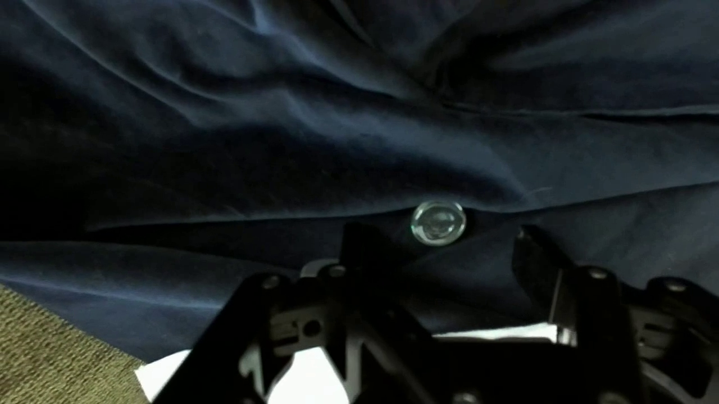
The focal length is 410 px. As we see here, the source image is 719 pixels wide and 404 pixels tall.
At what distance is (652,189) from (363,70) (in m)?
0.123

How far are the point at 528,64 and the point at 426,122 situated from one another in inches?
2.17

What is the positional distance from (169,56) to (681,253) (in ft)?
0.722

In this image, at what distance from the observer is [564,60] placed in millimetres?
163

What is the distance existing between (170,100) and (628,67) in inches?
6.99

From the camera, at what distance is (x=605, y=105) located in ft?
0.512

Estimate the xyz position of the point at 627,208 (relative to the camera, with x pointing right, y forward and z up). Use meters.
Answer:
(0.109, 0.170, -0.002)

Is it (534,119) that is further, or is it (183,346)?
(183,346)

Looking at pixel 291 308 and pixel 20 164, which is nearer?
pixel 291 308

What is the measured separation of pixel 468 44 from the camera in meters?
0.163

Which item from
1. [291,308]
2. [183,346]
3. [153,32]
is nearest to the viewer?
[291,308]

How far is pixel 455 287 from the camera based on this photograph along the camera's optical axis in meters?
0.171

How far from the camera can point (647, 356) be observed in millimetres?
83

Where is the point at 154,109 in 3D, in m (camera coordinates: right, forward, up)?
(-0.081, 0.161, 0.037)

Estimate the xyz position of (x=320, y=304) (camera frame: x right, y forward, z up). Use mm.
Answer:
(-11, 110, -27)

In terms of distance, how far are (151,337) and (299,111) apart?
0.133 metres

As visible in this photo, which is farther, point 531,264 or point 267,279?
point 531,264

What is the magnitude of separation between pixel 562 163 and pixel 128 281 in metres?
0.158

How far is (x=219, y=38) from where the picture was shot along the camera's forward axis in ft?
0.450

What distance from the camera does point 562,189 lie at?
0.500 ft

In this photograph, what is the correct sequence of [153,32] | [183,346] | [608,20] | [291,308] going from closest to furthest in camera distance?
[291,308] < [153,32] < [608,20] < [183,346]

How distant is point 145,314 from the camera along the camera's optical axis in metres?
0.181

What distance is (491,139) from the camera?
0.142m
